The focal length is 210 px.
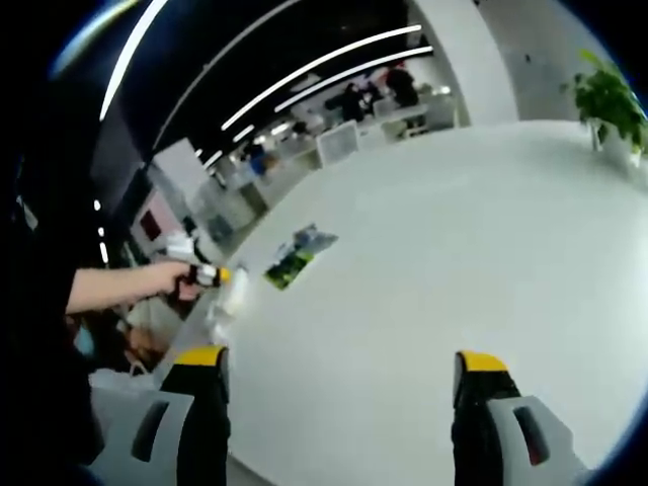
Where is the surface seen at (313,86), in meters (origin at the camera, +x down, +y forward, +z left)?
(-3.538, 3.526, 0.507)

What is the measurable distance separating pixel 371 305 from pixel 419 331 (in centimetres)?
7.9

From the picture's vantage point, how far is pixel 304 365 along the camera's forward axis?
24.5cm

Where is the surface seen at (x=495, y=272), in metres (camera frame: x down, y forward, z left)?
(0.024, 0.215, -0.197)

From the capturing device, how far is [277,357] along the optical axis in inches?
10.58

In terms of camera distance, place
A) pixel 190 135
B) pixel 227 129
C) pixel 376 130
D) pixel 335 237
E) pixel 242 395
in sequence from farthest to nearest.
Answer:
pixel 227 129, pixel 190 135, pixel 376 130, pixel 335 237, pixel 242 395

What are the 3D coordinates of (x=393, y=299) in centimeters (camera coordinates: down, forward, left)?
(5.9, 26.7, -7.2)

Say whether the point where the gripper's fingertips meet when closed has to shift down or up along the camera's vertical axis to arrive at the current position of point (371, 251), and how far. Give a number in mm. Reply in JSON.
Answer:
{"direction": "up", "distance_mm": 58}

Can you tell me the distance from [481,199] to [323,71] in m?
4.770

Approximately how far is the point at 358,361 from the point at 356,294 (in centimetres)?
10.5

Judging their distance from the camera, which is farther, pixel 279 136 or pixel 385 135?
pixel 279 136

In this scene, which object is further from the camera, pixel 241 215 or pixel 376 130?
pixel 241 215

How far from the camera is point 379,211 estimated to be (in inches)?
18.09

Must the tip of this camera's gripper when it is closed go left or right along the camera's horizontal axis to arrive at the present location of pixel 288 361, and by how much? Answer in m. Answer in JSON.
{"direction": "left", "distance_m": 0.077}

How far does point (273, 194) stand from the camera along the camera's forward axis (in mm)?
2970

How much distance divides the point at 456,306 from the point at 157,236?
39.00 inches

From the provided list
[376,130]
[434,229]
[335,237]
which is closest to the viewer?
[434,229]

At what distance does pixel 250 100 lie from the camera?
11.783 ft

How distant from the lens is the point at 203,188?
3492 millimetres

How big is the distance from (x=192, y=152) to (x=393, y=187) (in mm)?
4915

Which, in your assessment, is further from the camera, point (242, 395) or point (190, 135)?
point (190, 135)

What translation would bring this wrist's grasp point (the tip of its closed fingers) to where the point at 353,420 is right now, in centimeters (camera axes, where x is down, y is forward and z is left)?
(11.0, 3.7, -0.5)

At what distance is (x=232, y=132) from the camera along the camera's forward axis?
156.88 inches

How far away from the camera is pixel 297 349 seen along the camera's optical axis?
268 millimetres

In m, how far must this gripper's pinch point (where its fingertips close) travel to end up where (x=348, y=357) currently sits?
0.120

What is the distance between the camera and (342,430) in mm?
160

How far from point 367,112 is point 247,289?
15.129 feet
